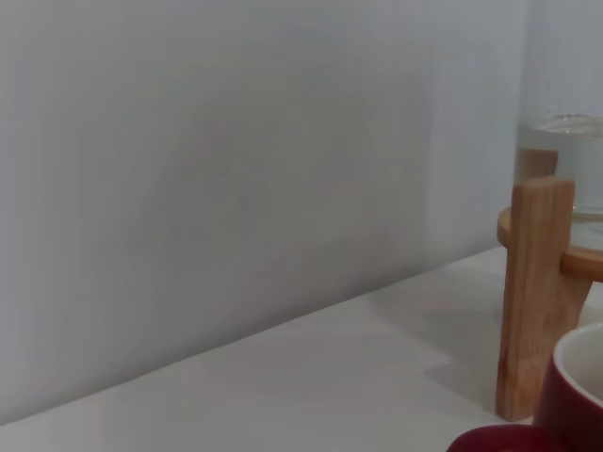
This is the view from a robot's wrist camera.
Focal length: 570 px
I'm trying to tell which is farther from the camera, the point at 343,52 or the point at 551,269.
The point at 343,52

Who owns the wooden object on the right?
I can't tell from the picture who owns it.

How much distance separates the camera from the wooden stand located at 532,293? Measure in centimetres.
31.9 cm

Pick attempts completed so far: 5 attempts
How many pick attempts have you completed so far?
I have completed 5 pick attempts so far.

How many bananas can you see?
None

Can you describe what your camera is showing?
A plain pale wall rises behind a white surface, with a wooden stand holding something clear at the right and a dark red object with a pale inside in the lower right corner.

